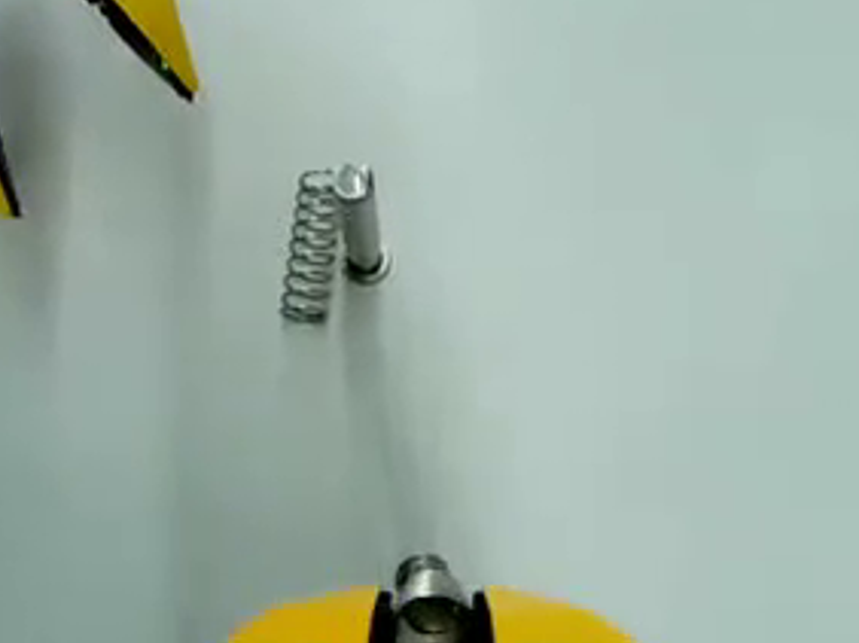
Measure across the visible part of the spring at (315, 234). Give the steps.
Physical size ≈ 5.2 cm
Edge pixels: (304, 320), (324, 172)
Size in pixels = sqrt((324 - 304)^2 + (320 - 172)^2) = 149 px
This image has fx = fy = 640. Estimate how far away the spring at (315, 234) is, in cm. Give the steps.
Depth = focal length * physical size / size in pixels = 640 * 5.2 / 149 = 22.3 cm
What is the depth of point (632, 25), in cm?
26.2
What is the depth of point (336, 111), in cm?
23.9
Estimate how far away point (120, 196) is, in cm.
22.4
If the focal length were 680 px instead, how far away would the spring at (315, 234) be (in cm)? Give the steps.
Depth = focal length * physical size / size in pixels = 680 * 5.2 / 149 = 23.7 cm
